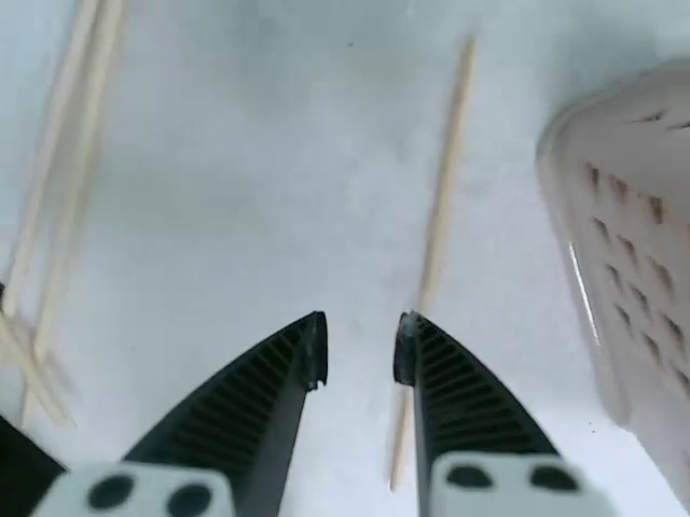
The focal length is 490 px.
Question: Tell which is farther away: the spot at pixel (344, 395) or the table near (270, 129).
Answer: spot at pixel (344, 395)

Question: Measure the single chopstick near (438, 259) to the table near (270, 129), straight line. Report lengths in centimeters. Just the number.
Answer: 7.9

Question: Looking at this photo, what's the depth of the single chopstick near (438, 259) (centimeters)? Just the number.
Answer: 18.8

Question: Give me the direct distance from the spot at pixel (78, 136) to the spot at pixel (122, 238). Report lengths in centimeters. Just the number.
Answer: 3.9

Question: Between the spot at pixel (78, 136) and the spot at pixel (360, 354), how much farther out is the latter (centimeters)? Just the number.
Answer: 3.3

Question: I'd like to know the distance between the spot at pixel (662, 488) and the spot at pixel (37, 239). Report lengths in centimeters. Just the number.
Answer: 29.8

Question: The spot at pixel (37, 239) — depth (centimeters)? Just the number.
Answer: 18.7

